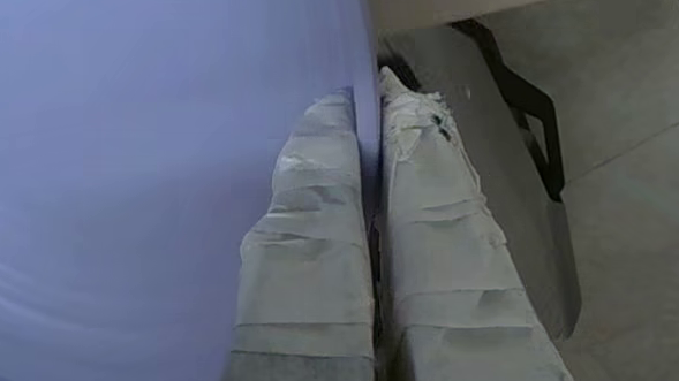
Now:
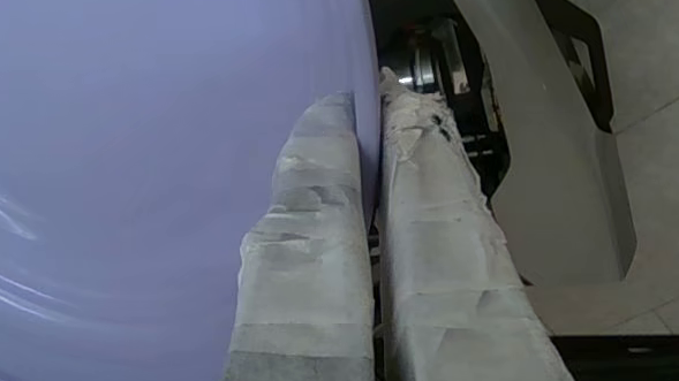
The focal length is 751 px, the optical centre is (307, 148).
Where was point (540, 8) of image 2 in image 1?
[498, 85]
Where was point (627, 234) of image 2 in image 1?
[573, 290]
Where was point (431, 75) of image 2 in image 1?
hidden
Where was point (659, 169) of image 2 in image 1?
[597, 221]
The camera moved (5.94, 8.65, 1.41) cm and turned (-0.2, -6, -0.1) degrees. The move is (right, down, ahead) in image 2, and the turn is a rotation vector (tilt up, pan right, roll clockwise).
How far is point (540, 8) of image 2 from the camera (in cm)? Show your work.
In image 1: (498, 85)
Lens distortion: small
Corrected for the turn = (498, 85) rotated by (0.2, 6, 0.1) degrees = (585, 81)
Parallax in y = 81 - 8 = 73 px
Pixels from centre = 81 - 148 = -67 px
Depth = (focal length * move down - pixels from centre * move ahead) / parallax = (751 * 8.65 - (-67) * 1.41) / 73 = (6496.15 - (-94.47)) / 73 = 6590.62 / 73 = 90.3 cm
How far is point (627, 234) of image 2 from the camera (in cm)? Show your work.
In image 1: (573, 290)
Lens distortion: small
Corrected for the turn = (573, 290) rotated by (0.2, 6, 0.1) degrees = (665, 294)
Parallax in y = 294 - 234 = 60 px
Pixels from centre = 294 - 148 = 146 px
Depth = (focal length * move down - pixels from centre * move ahead) / parallax = (751 * 8.65 - 146 * 1.41) / 60 = (6496.15 - 205.86) / 60 = 6290.29 / 60 = 104.8 cm
